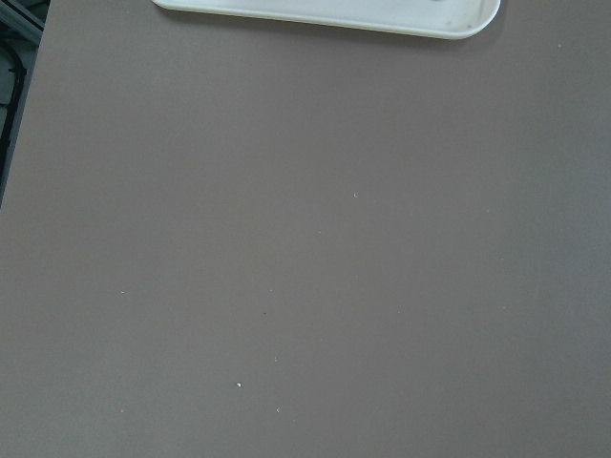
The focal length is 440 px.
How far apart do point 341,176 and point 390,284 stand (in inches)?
3.80

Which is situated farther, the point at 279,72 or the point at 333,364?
the point at 279,72

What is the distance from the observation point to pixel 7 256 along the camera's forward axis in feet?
1.279

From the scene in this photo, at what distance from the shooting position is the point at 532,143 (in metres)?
0.353

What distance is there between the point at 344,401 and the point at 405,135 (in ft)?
0.721

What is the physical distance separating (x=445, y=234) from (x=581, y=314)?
0.388 feet

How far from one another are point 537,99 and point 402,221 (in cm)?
14.5

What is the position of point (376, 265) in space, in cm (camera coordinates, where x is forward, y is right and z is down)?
(35.7, 5.7, 2.7)

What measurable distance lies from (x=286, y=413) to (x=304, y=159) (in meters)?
0.207

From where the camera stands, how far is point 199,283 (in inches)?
14.60

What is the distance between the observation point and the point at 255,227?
1.214ft

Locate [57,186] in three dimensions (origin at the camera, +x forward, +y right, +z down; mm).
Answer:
(390, -218, -40)

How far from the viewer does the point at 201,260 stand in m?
0.372

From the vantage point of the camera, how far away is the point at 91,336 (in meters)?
0.376

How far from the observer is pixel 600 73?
1.154ft

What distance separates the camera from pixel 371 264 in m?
0.358

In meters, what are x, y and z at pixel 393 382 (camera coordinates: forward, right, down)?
(0.348, 0.069, 0.118)

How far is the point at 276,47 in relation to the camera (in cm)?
38.1

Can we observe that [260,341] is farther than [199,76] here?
No

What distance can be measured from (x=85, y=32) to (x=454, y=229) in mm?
368
